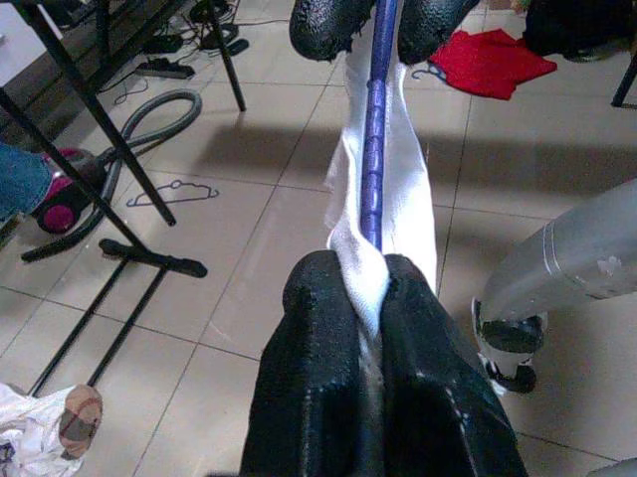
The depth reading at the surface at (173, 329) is one hundred three centimetres.
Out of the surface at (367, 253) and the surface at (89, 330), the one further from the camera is the surface at (89, 330).
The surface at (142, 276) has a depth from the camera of one hundred thirteen centimetres.
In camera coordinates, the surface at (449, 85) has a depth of one hundred forty-three centimetres.
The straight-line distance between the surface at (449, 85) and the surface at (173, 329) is one hundred twenty-one centimetres.
